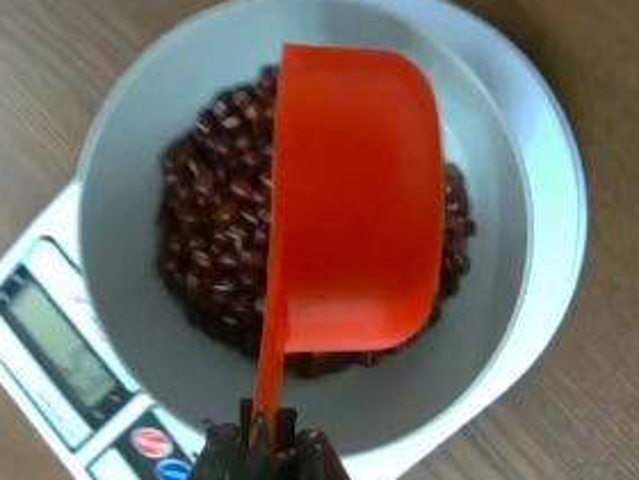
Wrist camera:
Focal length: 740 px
Is the point at (615,3) less than 0.11 m out from the lens?
no

How far off is the point at (42,296) from whoever took this picture? (in meters)
0.278 m

how far away is the point at (110,3) from the camera in this shot
(in meters)
0.285 m

